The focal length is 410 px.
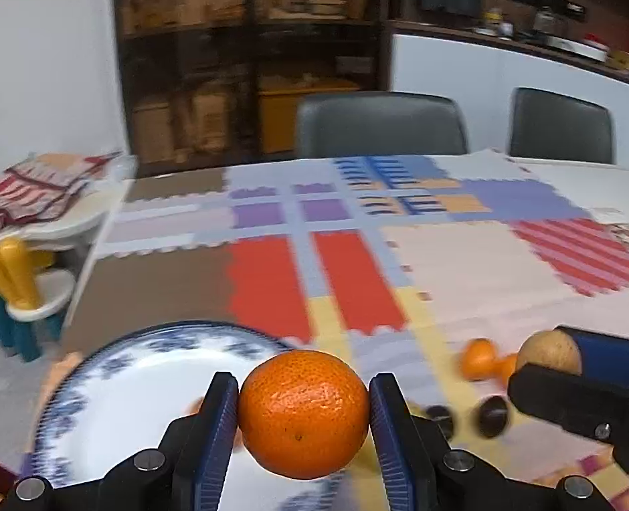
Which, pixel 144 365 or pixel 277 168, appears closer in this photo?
pixel 144 365

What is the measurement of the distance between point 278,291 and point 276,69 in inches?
46.70

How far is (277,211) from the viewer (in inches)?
21.27

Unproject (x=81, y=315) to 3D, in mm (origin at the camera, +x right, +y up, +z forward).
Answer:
(-228, -56, 355)

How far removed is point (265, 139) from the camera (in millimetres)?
1293

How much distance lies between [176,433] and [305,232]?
0.42 metres

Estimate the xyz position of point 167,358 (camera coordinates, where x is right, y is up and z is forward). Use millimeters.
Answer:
(-118, -81, 308)

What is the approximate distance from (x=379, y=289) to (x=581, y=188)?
0.56 meters

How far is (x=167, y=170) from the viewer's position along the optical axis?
4.249 feet

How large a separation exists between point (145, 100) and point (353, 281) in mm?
1139

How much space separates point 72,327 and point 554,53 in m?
1.60

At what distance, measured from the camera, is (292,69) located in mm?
1366

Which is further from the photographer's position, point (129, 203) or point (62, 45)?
point (62, 45)

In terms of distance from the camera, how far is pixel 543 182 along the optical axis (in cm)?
68.6

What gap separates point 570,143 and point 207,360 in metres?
1.08

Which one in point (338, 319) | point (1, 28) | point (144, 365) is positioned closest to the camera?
point (144, 365)

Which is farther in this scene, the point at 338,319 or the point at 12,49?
the point at 12,49

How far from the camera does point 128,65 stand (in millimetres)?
1086

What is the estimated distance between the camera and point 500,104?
4.120 feet

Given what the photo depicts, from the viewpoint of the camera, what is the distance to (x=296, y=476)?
0.11 meters

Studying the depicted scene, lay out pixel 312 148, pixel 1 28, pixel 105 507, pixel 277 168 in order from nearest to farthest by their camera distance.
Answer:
pixel 105 507 < pixel 277 168 < pixel 312 148 < pixel 1 28

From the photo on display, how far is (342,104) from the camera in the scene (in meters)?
0.75

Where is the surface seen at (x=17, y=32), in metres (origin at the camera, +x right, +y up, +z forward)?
(-1.122, 0.883, 1.098)
